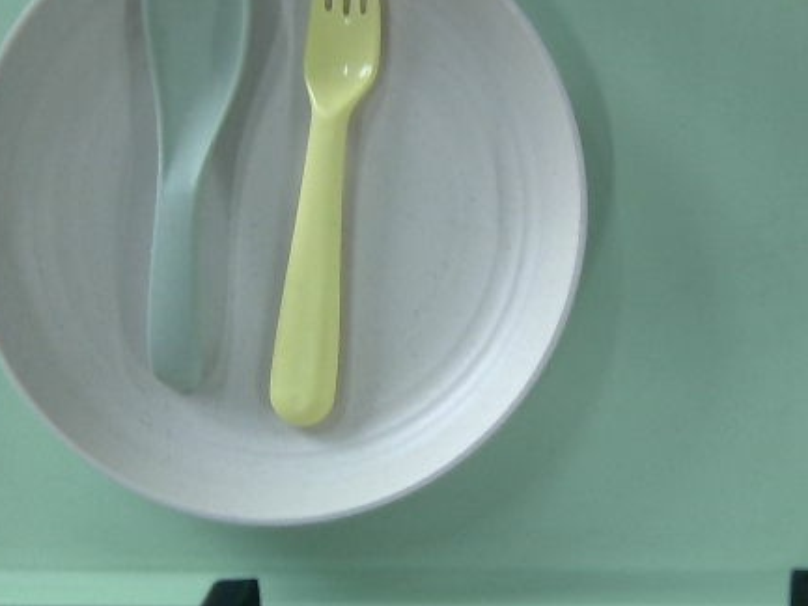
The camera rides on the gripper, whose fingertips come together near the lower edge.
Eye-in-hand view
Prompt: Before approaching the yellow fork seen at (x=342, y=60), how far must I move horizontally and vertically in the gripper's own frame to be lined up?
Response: left 5.1 cm, up 11.8 cm

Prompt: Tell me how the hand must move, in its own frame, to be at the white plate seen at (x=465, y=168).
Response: left 1.0 cm, up 8.2 cm, forward 14.2 cm

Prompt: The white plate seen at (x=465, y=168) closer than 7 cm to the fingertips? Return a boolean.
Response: false

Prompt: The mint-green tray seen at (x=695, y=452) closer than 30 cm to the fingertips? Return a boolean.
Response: true

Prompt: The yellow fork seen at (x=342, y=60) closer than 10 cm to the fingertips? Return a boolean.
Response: false

